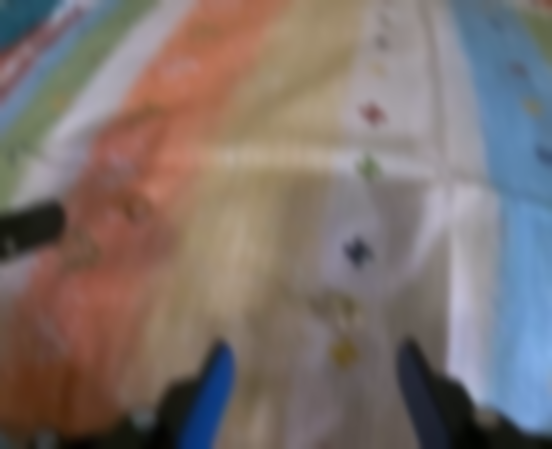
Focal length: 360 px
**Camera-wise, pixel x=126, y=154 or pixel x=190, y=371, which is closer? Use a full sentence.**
From the camera's viewpoint, the closer of pixel x=126, y=154 and pixel x=190, y=371 is pixel x=190, y=371.

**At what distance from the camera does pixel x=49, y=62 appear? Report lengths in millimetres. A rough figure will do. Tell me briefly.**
Along the camera's viewing axis, pixel x=49, y=62 is 409 mm out.

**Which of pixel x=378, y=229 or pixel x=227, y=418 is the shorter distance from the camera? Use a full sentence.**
Of pixel x=227, y=418 and pixel x=378, y=229, the one nearer the lens is pixel x=227, y=418.

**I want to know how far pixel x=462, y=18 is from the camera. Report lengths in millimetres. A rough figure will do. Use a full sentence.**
The estimated depth of pixel x=462, y=18 from the camera is 332 mm.

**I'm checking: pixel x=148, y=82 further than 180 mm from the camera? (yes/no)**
yes

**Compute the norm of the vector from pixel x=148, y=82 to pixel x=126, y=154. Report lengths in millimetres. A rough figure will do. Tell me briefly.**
The Euclidean distance from pixel x=148, y=82 to pixel x=126, y=154 measures 94 mm.

